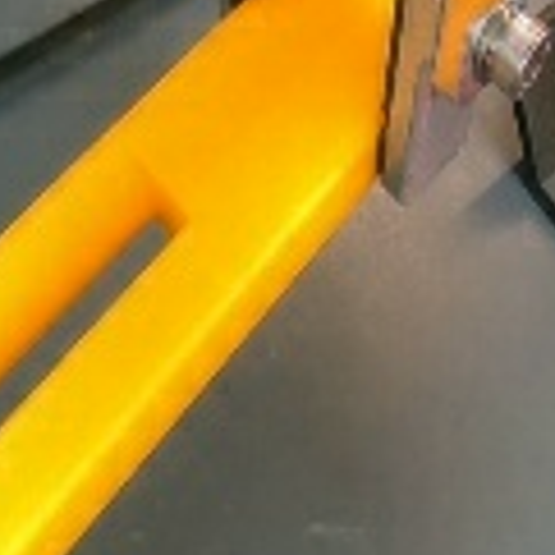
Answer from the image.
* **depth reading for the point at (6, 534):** 11.0 centimeters
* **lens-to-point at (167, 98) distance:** 14.0 centimeters
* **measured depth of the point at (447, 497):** 21.7 centimeters
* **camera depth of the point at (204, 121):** 13.7 centimeters
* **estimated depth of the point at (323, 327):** 23.8 centimeters
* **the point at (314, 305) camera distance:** 24.1 centimeters
